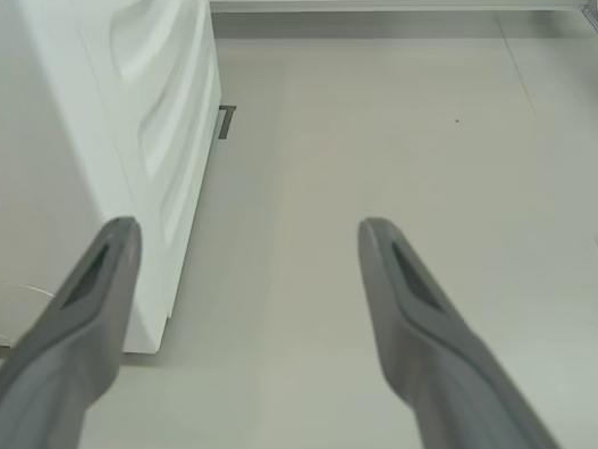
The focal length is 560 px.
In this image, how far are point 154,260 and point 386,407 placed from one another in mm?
237

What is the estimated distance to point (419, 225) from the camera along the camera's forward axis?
0.658 metres

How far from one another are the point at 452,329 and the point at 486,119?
76.2 centimetres

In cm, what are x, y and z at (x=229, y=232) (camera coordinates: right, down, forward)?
(-8.0, 0.9, 64.0)

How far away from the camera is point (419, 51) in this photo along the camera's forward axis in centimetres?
90.7

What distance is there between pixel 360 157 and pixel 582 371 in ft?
1.109

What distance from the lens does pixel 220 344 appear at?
541 mm

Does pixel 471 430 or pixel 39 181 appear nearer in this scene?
pixel 471 430

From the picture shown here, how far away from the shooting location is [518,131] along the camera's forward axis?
775mm

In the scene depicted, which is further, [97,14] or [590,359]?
[590,359]

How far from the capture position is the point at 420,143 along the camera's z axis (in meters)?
0.756

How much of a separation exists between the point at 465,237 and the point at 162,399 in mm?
369

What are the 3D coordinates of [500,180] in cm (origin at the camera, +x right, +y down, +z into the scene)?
(24.4, -5.5, 71.2)

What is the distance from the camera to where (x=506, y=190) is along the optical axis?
70.1cm

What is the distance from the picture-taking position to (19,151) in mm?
319

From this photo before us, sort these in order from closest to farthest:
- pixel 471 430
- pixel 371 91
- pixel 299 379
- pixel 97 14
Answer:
pixel 471 430
pixel 97 14
pixel 299 379
pixel 371 91

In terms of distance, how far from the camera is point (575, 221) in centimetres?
67.1
